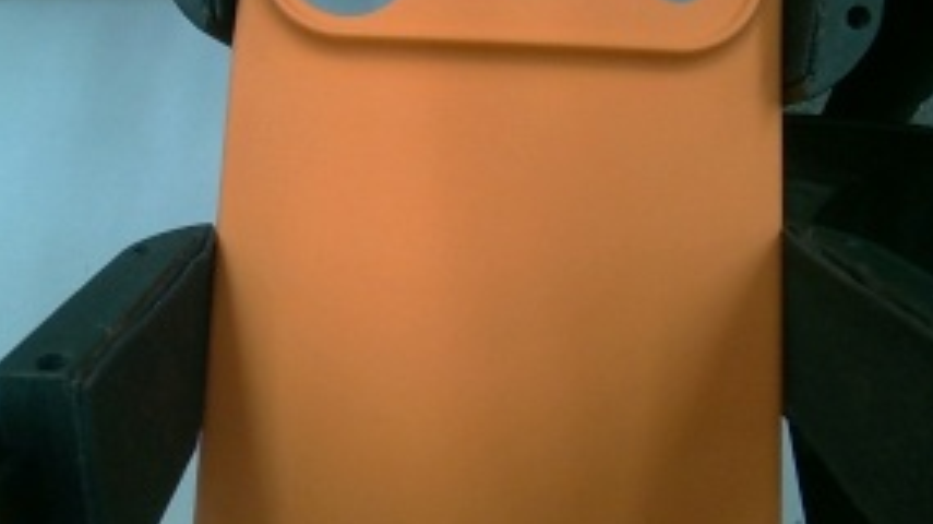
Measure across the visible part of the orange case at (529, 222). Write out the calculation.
True span ≈ 7.1 cm
Edge pixels: (220, 222), (777, 222)
Span in the image = 777 - 220 = 557 px
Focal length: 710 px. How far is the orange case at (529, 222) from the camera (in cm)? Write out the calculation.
Depth = focal length * true span / span in the image = 710 * 7.1 / 557 = 9.1 cm
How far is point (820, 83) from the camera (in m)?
0.092
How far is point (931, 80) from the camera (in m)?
0.438
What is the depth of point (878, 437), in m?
0.071
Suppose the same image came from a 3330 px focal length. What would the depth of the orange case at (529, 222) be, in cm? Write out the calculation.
Depth = focal length * true span / span in the image = 3330 * 7.1 / 557 = 42.4 cm
